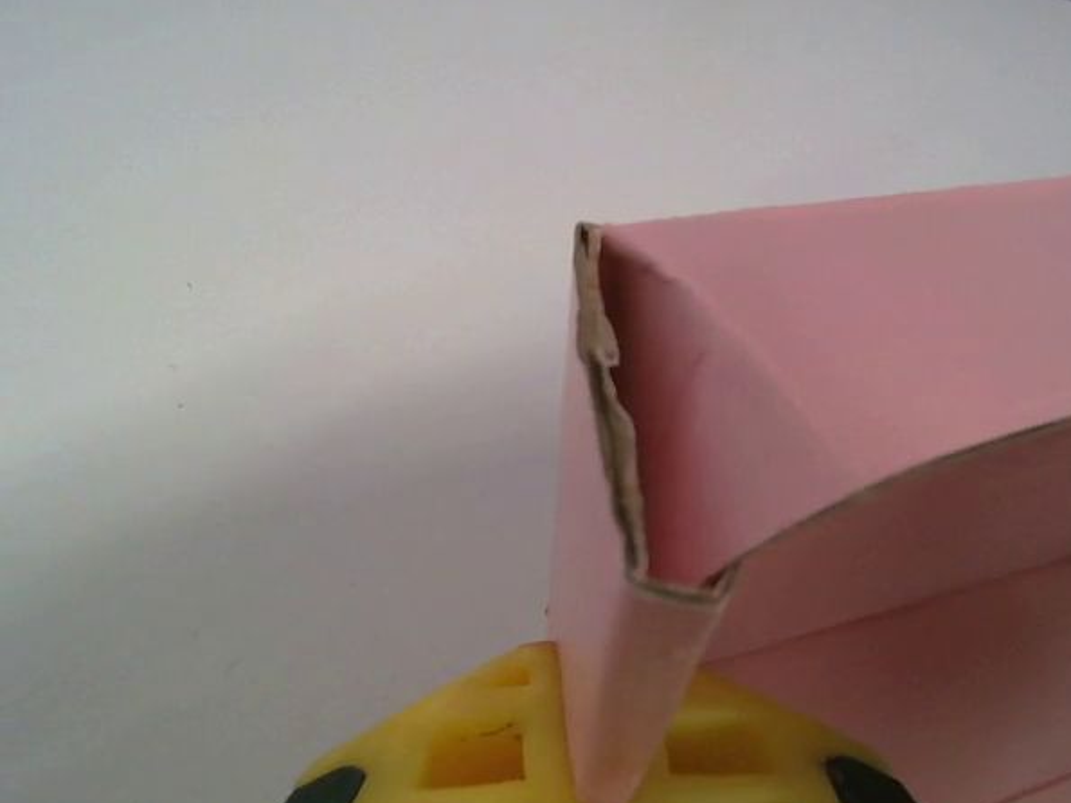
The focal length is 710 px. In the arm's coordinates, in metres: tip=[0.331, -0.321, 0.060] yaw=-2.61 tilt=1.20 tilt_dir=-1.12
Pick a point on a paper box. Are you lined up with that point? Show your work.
Paper box: pixel (789, 366)
Spot straight below the gripper: (538, 786)
Offset right in the picture: about 0.010 m
Offset up in the picture: about 0.011 m
Picture right, in the arm's axes = (cos(yaw), sin(yaw)) = (cos(-2.61), sin(-2.61)) = (-0.862, -0.507)
Picture up, in the arm's axes = (-sin(yaw), cos(yaw)) = (0.507, -0.862)
Move = offset right * picture right + offset up * picture up = 0.010 * (-0.862, -0.507) + 0.011 * (0.507, -0.862) = (-0.003, -0.015) m
Goal = tip + move = (0.331, -0.321) + (-0.003, -0.015) = (0.328, -0.336) m
Distance to move = sqrt((-0.003)^2 + (-0.015)^2) = 0.015 m
Lined up (within 0.02 m)? 0.015 < 0.02, so yes
